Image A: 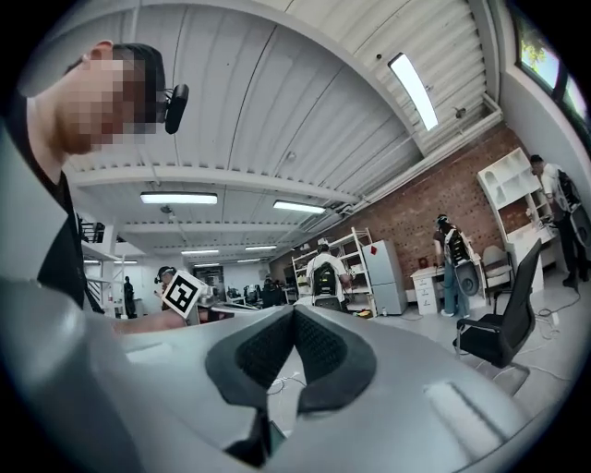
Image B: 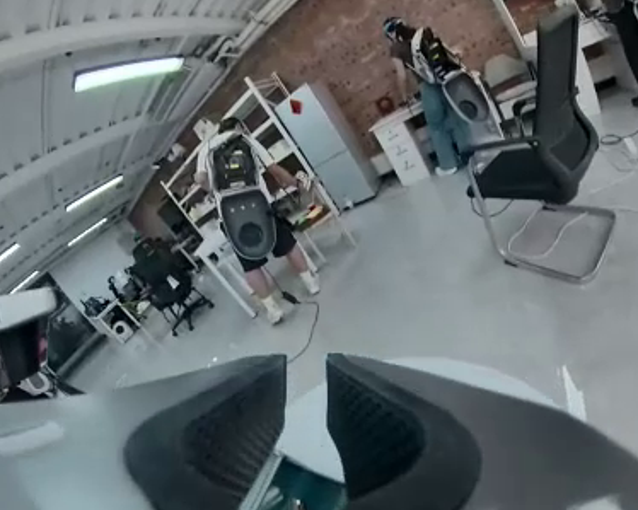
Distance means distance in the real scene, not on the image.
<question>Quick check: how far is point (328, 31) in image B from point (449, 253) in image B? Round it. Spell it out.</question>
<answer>Nine feet</answer>
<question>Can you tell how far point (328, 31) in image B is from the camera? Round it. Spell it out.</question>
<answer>Eight feet</answer>
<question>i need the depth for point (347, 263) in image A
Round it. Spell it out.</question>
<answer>Twelve feet</answer>
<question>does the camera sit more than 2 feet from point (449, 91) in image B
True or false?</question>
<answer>True</answer>
